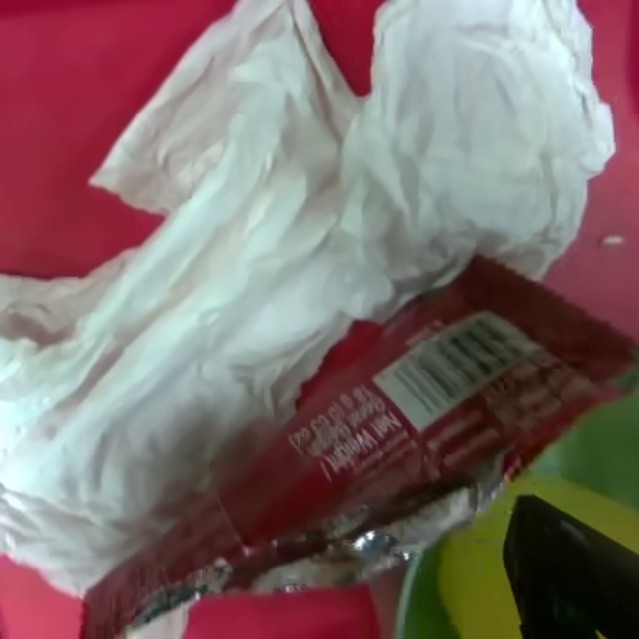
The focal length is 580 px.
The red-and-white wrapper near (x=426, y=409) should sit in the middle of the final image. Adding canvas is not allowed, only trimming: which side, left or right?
Left

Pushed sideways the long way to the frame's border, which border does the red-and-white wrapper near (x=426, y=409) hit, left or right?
Left

